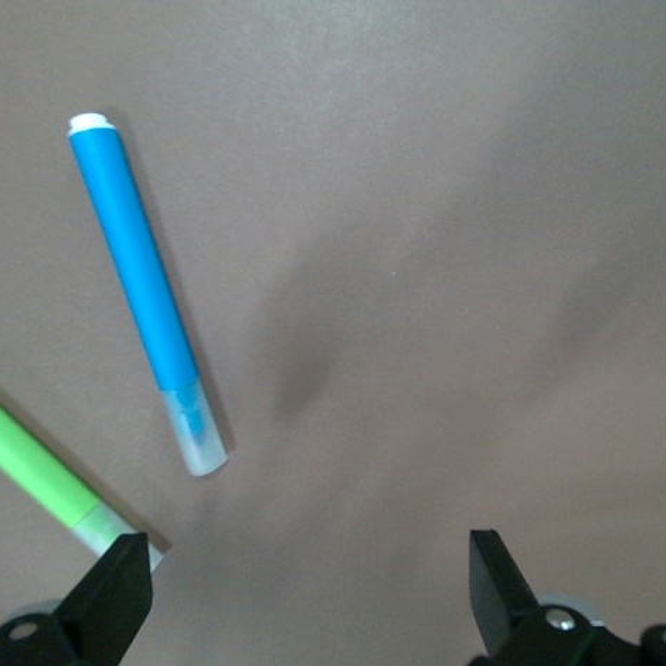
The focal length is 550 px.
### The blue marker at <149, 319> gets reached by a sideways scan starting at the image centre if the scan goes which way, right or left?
left

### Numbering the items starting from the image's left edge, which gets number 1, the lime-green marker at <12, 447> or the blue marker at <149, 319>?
the lime-green marker

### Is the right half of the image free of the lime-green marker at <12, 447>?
yes

